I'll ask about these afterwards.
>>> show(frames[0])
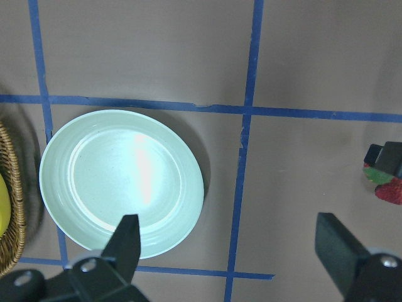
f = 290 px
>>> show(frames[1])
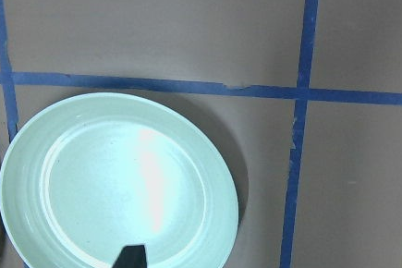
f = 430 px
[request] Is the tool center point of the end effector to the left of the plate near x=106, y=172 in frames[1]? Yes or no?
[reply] No.
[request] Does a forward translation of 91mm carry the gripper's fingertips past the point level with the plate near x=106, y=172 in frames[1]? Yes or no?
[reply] No.
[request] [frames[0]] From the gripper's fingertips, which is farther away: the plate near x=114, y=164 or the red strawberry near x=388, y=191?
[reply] The red strawberry.
